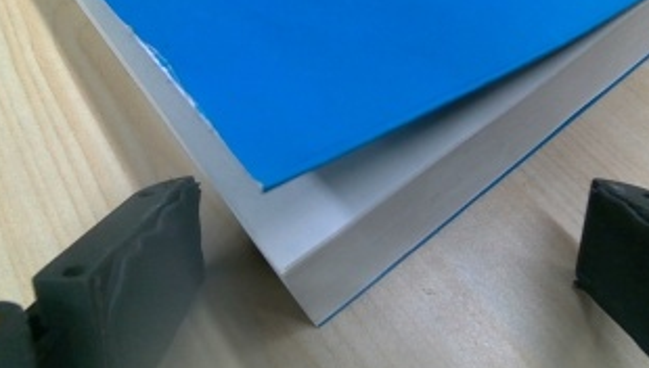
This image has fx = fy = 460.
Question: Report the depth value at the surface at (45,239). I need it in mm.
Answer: 109 millimeters.

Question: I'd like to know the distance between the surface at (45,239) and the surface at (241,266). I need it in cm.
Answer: 4.7 centimeters.

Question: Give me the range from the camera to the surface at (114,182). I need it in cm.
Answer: 11.5 centimeters.

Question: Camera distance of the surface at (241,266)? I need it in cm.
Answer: 10.3 centimeters.

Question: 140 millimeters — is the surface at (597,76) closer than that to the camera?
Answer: Yes.

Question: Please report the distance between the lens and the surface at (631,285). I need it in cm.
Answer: 7.3 centimeters.

